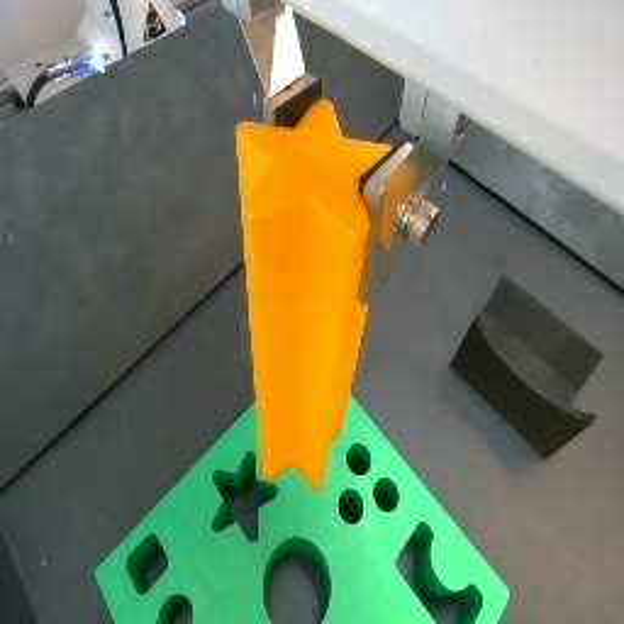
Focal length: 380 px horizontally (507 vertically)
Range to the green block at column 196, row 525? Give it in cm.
Roughly 30.7 cm from the viewpoint.
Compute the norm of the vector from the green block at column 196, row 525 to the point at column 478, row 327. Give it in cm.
Around 29.6 cm, point to point.
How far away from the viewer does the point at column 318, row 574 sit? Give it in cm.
Approximately 33.6 cm.
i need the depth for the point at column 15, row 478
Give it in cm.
36.5 cm.
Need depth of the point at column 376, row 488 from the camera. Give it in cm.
34.2 cm from the camera.
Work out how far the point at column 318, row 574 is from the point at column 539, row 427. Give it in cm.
Roughly 24.4 cm.
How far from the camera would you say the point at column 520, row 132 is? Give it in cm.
I'd estimate 6.6 cm.
